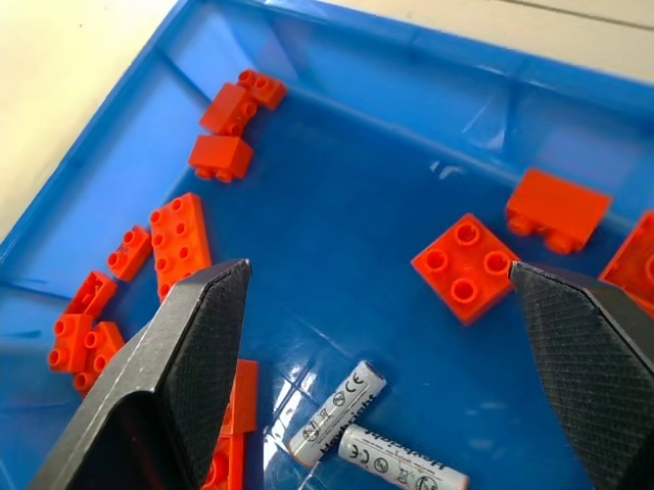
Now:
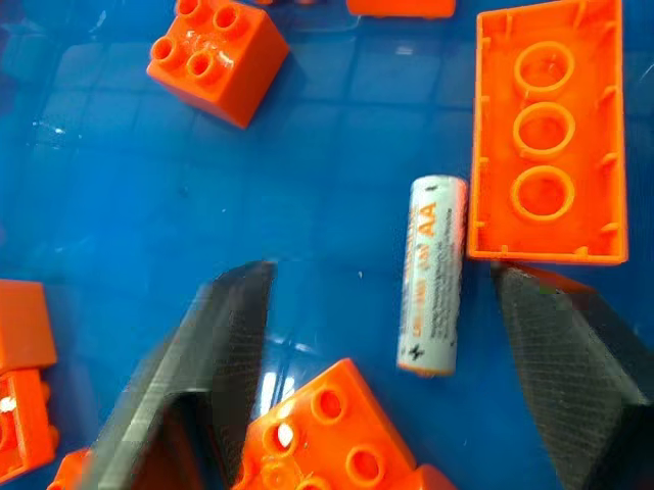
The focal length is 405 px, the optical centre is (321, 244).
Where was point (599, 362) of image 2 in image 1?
on the gripper
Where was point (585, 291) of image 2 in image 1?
on the gripper
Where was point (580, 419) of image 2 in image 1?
on the gripper
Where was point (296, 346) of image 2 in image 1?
out of view
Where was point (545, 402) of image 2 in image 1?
on the gripper
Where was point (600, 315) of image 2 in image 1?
on the gripper
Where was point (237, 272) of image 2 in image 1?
on the gripper
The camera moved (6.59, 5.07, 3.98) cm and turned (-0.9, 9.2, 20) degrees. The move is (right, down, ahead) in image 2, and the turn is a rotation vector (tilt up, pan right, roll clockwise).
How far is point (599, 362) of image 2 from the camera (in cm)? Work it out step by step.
In image 1: it moves with the camera, so can't triangulate
Depth ≈ 6.1 cm
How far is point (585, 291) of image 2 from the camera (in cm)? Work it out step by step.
In image 1: it moves with the camera, so can't triangulate
Depth ≈ 7.4 cm
